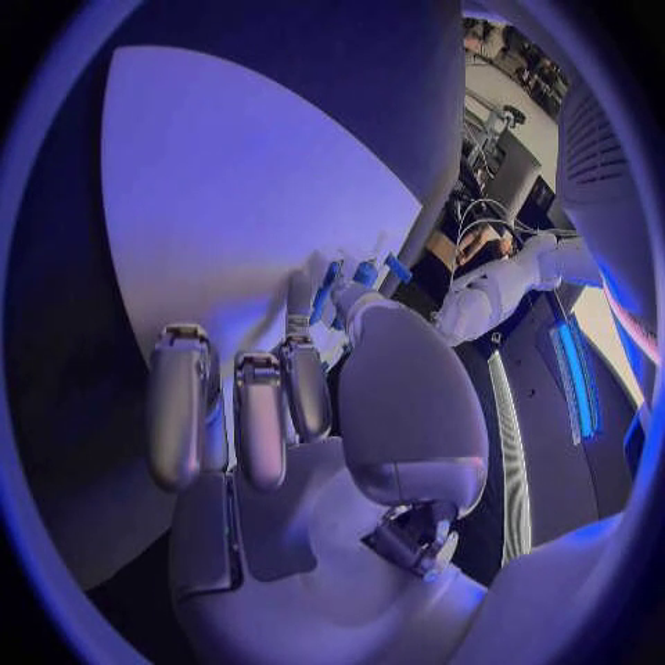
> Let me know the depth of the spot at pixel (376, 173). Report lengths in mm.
125 mm.
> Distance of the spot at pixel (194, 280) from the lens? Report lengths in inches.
3 in.
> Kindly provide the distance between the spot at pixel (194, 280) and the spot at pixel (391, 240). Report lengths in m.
0.25 m.
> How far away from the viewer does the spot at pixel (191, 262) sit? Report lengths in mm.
61 mm.
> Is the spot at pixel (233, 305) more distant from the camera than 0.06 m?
Yes.
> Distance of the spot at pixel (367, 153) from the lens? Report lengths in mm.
103 mm.
